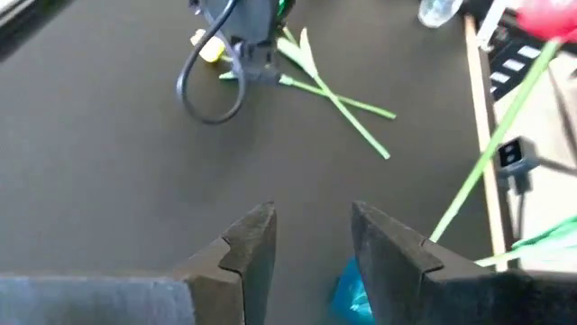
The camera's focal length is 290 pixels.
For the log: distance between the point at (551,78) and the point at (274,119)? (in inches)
It comes to 107.4 inches.
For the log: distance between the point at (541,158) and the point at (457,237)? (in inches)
It comes to 74.4 inches.
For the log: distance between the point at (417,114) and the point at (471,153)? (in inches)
It comes to 4.1 inches.
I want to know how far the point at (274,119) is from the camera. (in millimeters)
411 millimeters, roughly.
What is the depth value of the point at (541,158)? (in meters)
Looks like 1.753 meters.
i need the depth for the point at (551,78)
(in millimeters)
Around 2181 millimeters.
